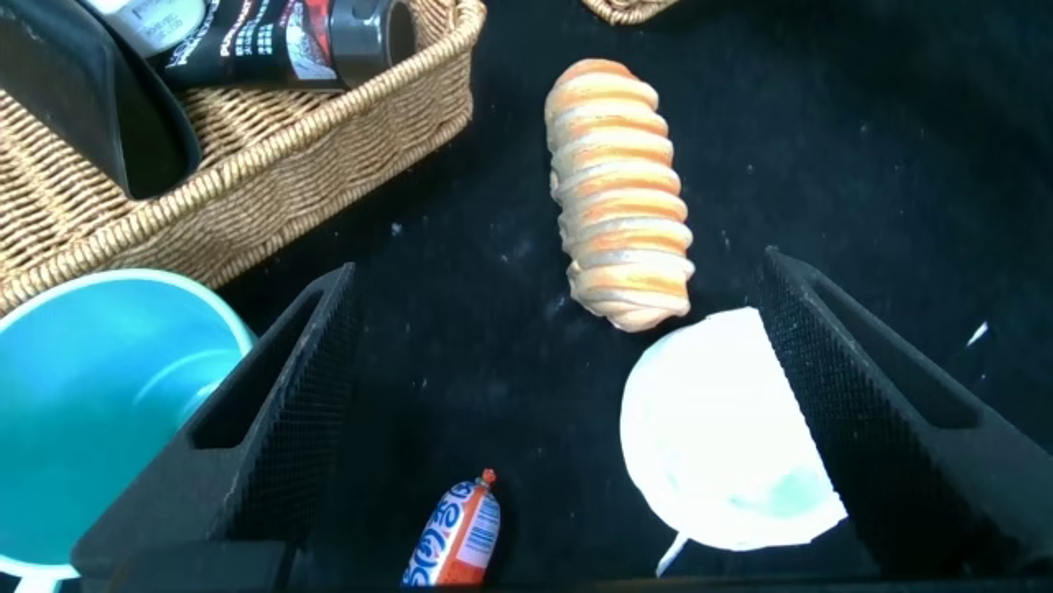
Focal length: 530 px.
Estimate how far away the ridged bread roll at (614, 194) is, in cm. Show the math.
Real size ≈ 5.8 cm
Opposite edges: (560, 205), (678, 182)
Size in pixels = √((678 − 560)² + (205 − 182)²) = 120 px
Distance = focal length × real size / size in pixels = 530 × 5.8 / 120 = 25.6 cm
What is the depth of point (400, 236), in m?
0.268
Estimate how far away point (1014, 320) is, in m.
0.291
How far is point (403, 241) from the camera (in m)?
0.267
